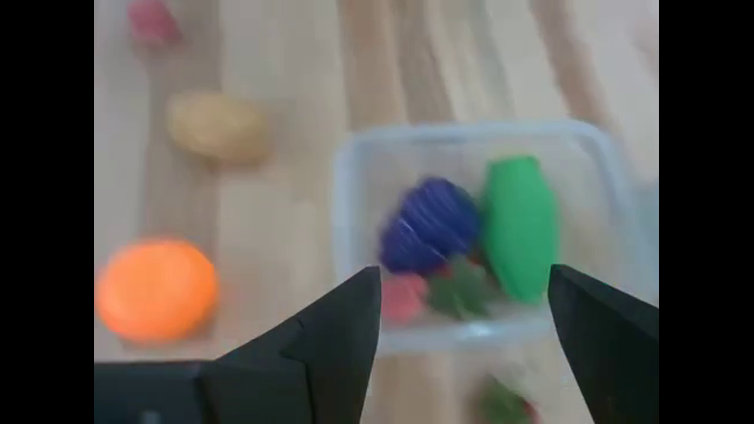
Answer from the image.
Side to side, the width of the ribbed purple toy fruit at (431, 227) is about four centimetres.
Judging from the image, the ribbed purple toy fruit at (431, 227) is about six centimetres long.
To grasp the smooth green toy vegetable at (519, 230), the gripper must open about four centimetres.
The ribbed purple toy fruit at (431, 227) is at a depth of twenty-one centimetres.
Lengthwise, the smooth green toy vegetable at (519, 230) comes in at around nine centimetres.
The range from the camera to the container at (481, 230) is twenty-three centimetres.
